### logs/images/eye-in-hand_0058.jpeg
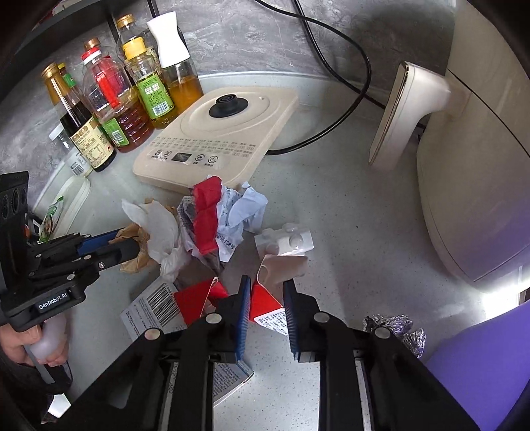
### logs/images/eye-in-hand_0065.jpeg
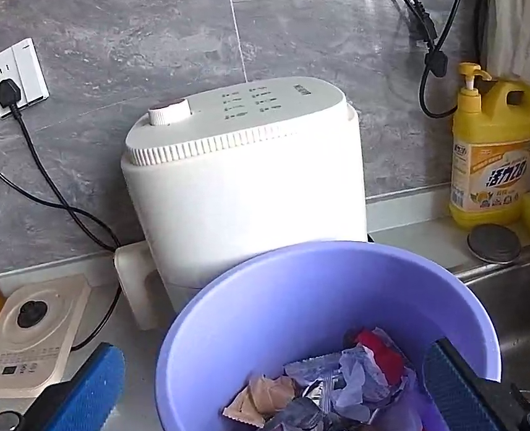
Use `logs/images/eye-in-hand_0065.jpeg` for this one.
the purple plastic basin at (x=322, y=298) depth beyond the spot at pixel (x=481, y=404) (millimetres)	221
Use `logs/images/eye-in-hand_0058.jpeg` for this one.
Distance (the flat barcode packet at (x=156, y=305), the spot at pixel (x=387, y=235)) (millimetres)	204
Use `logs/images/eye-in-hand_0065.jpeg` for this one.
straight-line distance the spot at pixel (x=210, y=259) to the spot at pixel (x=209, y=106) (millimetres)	143
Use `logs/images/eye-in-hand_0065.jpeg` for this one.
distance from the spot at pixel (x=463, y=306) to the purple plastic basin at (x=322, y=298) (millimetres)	116
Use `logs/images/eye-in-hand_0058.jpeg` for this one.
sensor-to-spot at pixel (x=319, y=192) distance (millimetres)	193
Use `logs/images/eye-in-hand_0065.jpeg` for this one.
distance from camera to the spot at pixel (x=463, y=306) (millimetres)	203
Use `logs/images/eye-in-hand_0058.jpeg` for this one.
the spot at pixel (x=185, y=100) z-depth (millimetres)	289
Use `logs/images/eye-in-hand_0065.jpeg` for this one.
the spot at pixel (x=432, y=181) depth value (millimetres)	548
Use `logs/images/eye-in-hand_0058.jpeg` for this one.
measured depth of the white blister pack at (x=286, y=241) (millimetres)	148
